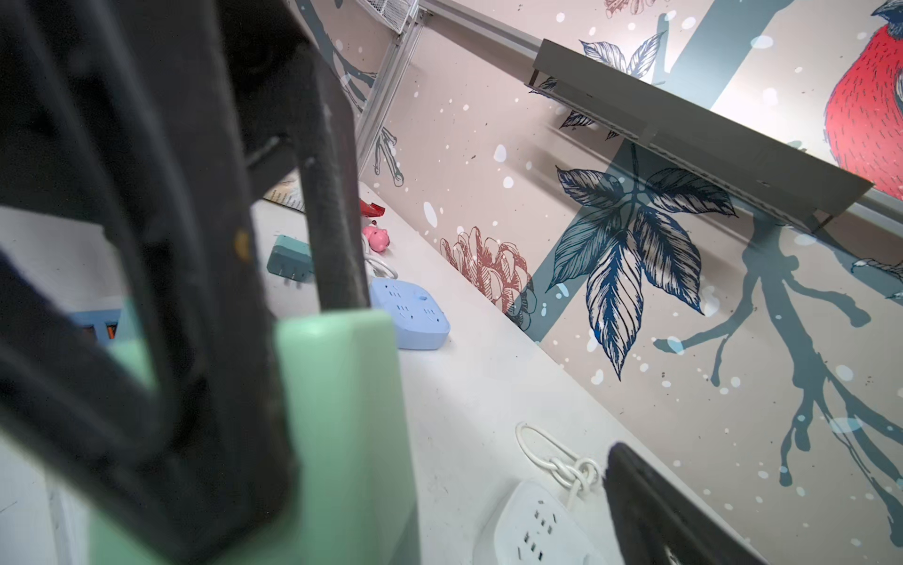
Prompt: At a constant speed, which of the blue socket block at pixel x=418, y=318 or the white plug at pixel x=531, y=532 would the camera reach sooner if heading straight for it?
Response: the white plug

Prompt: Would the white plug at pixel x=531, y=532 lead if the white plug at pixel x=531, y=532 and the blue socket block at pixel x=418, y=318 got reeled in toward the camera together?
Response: yes

